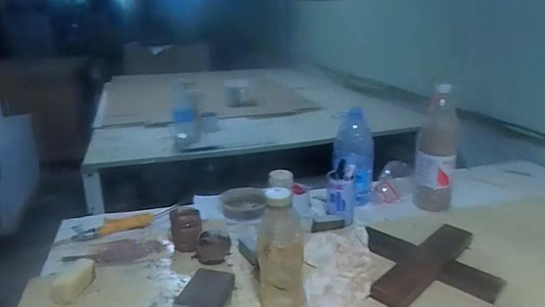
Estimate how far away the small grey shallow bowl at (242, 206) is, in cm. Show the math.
Endpoints: (219, 203), (266, 203)
Physical span ≈ 11.6 cm
Span in pixels = 266 − 219 = 47 px
Focal length ≈ 420 px
Depth = focal length × physical span ÷ span in pixels = 420 × 11.6 ÷ 47 = 103.7 cm
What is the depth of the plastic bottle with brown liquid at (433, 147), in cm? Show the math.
Endpoints: (443, 83), (429, 211)
Physical span ≈ 31.0 cm
Span in pixels = √((443 − 429)² + (211 − 83)²) = 129 px
Depth = focal length × physical span ÷ span in pixels = 420 × 31.0 ÷ 129 = 100.9 cm
